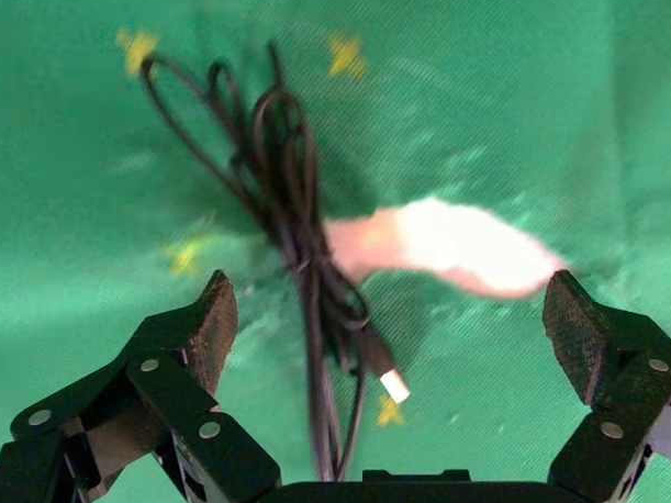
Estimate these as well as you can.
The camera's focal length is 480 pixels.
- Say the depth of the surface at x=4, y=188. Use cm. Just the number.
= 16.3
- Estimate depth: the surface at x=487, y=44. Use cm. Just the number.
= 16.3
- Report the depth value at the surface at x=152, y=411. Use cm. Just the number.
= 9.1
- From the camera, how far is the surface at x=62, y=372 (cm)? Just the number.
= 17.1
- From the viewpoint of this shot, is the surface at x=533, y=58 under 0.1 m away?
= no
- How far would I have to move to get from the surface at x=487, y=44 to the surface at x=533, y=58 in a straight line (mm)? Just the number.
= 17
